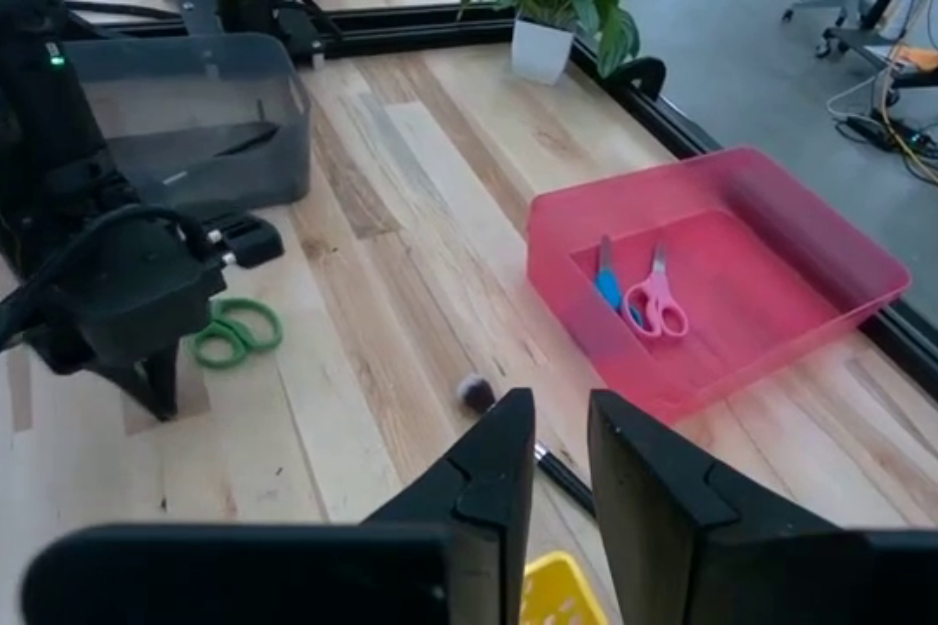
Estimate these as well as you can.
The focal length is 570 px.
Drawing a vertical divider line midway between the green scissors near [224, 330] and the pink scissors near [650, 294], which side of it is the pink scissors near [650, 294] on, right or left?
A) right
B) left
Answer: A) right
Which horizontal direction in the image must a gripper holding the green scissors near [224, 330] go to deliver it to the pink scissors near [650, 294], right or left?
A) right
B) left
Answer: A) right
